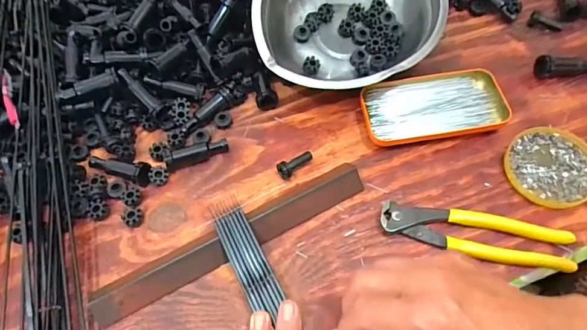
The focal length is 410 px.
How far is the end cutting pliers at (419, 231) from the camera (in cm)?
37.0
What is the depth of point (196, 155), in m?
0.418
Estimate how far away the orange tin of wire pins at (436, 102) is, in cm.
44.1
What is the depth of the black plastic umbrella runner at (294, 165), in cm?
41.7
